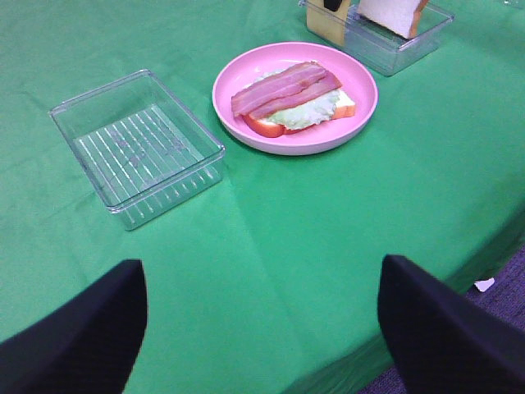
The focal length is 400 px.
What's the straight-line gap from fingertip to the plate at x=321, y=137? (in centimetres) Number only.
39.5

